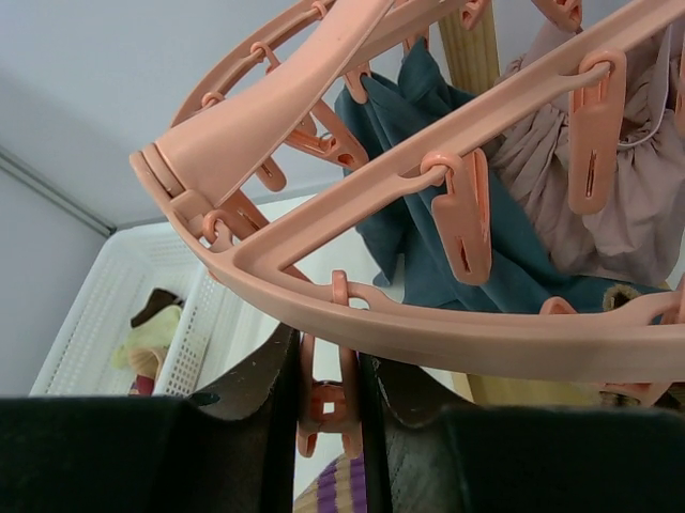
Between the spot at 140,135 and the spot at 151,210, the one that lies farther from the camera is the spot at 151,210.
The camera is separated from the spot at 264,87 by 6.1 in.
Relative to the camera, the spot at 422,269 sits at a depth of 20.7 in.
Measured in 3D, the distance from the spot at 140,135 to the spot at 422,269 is 22.2 in.
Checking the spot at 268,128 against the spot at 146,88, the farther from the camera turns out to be the spot at 146,88.
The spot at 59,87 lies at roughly 26.5 in from the camera.
